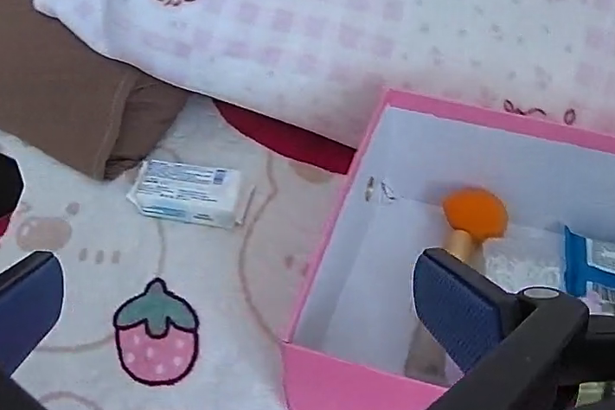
Compared with the box @ 364,389, the tissue pack is, in distance from the camera, farther.
the way the tissue pack has to move sideways to be horizontally centred in the shot: right.
Since the tissue pack won't move, the box @ 364,389 must go to the left in the image to meet it.
In image terms, the vertical direction the box @ 364,389 must move to reach the tissue pack is up.
